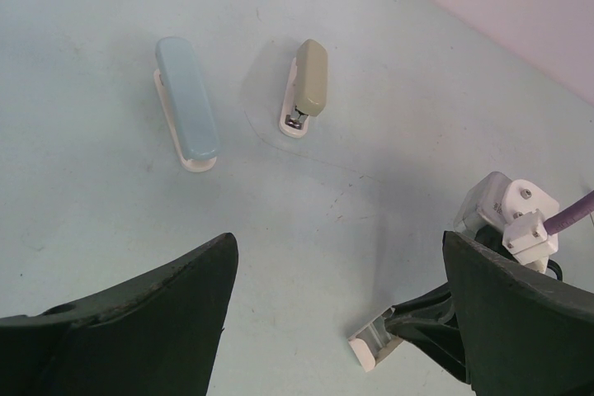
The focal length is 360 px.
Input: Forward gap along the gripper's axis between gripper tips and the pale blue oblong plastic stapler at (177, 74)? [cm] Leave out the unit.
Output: 17.6
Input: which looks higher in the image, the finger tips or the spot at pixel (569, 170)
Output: the spot at pixel (569, 170)
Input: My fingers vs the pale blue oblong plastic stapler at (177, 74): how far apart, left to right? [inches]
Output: 5.1 to the left
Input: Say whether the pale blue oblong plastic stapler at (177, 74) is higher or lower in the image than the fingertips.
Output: higher
